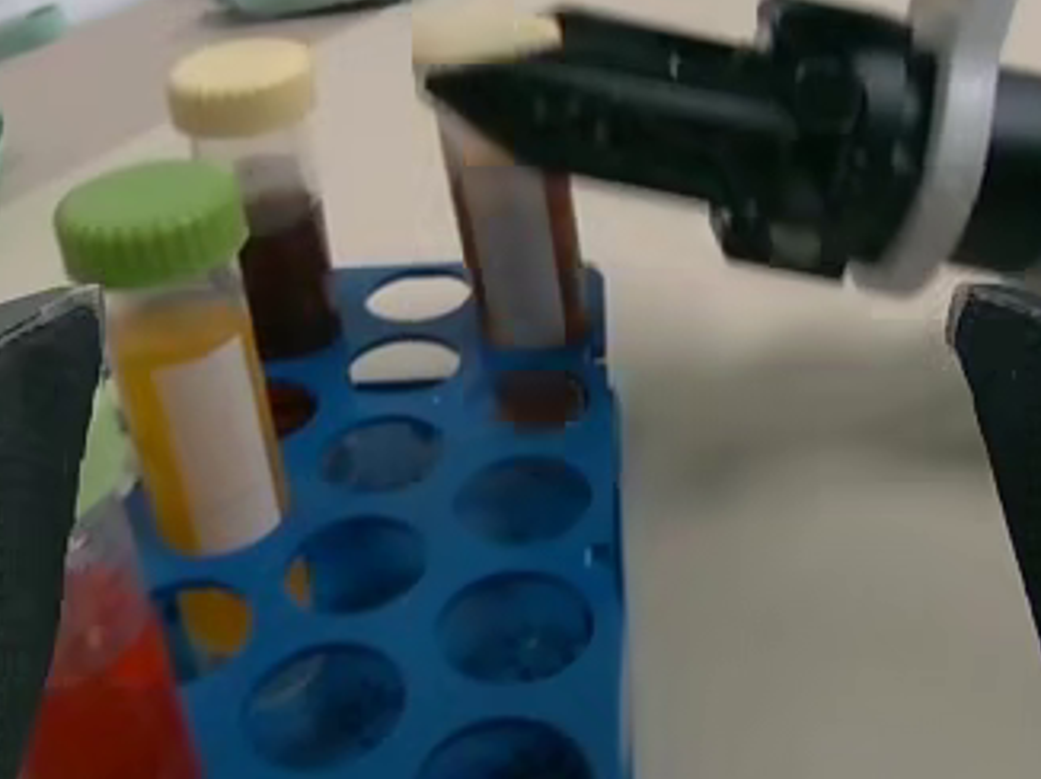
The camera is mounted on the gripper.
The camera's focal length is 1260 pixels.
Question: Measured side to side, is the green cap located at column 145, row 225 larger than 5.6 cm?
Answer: no

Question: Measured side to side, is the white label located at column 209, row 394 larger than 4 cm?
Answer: no

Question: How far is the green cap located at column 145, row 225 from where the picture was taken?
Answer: 21.4 cm

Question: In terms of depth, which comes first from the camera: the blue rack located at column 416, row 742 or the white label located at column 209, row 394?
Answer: the blue rack

